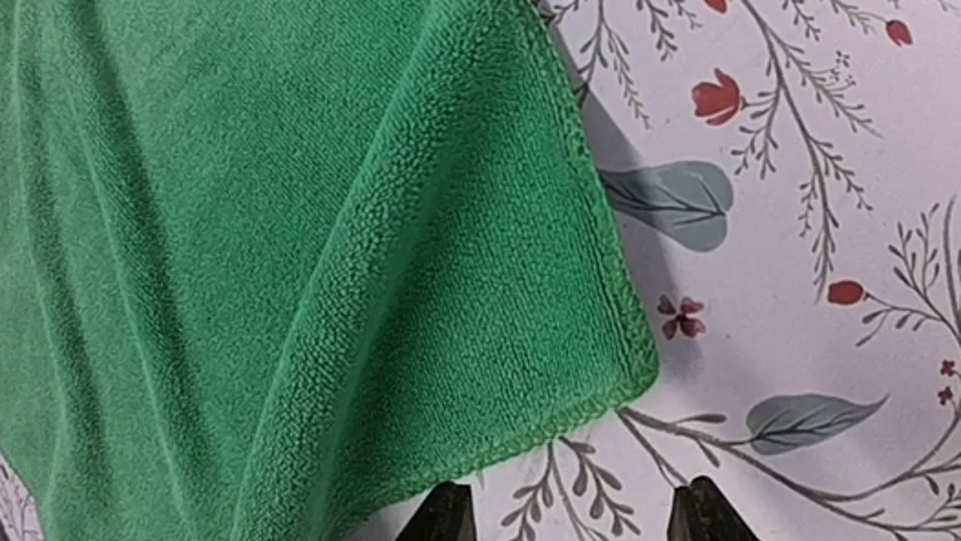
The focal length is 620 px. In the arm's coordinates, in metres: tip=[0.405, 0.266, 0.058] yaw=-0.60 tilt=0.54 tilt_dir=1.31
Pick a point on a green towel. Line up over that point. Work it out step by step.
Green towel: at (229, 156)
Going straight down, the gripper lands at: (609, 424)
Error right in the image: about -0.105 m
Error up in the image: about 0.068 m
Image right, in the arm's axes = (cos(yaw), sin(yaw)) = (cos(-0.60), sin(-0.60)) = (0.825, -0.565)
Image up, in the arm's axes = (-sin(yaw), cos(yaw)) = (0.565, 0.825)
Move = error right * image right + error up * image up = -0.105 * (0.825, -0.565) + 0.068 * (0.565, 0.825) = (-0.048, 0.115) m
Target = tip + move = (0.405, 0.266) + (-0.048, 0.115) = (0.357, 0.381) m
Length of the move = sqrt((-0.048)^2 + 0.115^2) = 0.125 m
Lined up to begin with (within 0.02 m)? 0.125 >= 0.02, so no
